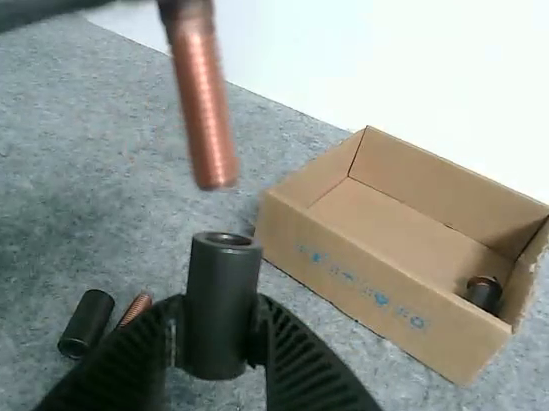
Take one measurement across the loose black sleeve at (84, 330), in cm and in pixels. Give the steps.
Physical size ≈ 3.8 cm
Opposite edges: (70, 358), (105, 292)
Apparent size = √((105 - 70)² + (358 - 292)²) = 75 px
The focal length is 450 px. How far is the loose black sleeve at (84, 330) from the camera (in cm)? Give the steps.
Distance from the camera = focal length × physical size / apparent size = 450 × 3.8 / 75 = 22.8 cm
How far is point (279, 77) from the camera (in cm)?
50.1
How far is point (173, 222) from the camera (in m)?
0.318
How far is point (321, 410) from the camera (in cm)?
8.5
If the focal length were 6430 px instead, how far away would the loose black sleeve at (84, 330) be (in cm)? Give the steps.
Distance from the camera = focal length × physical size / apparent size = 6430 × 3.8 / 75 = 325.8 cm
